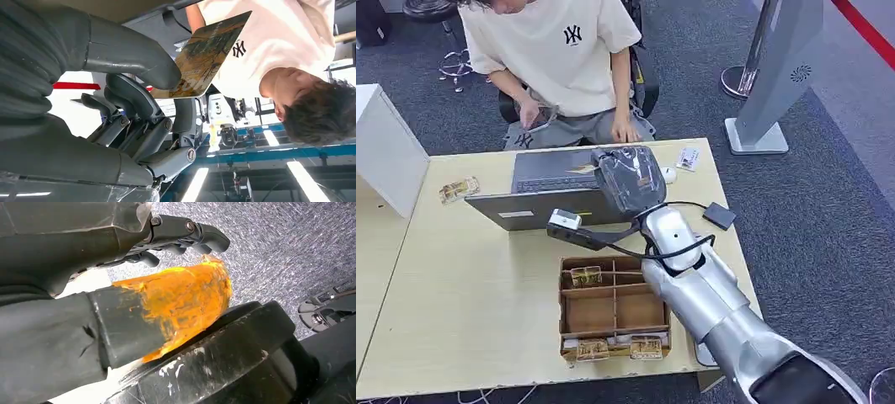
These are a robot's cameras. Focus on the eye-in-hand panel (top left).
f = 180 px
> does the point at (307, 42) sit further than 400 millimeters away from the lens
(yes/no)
yes
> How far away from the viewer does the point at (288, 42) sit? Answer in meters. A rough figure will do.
Roughly 0.60 meters.
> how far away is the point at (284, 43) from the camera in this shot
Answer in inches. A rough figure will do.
24 inches or so.
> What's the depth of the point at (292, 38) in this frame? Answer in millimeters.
The depth is 598 millimeters.
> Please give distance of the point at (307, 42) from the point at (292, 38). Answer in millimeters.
The distance is about 47 millimeters.
